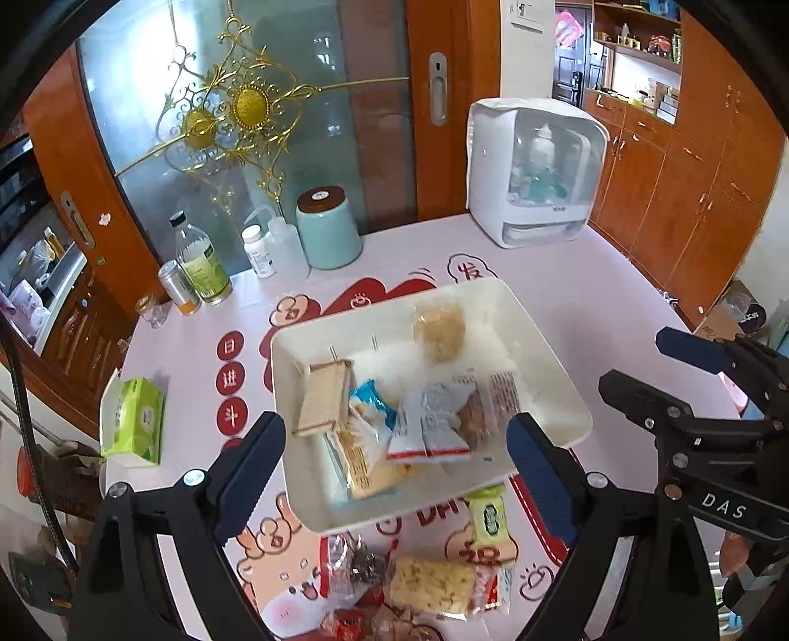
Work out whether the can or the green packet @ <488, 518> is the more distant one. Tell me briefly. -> Probably the can.
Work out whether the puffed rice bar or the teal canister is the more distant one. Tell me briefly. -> Probably the teal canister.
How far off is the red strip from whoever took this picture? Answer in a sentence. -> I'd say 0.296m.
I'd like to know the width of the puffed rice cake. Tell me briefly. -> About 0.067m.
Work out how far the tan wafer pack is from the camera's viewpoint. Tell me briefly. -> Depth: 0.360m.
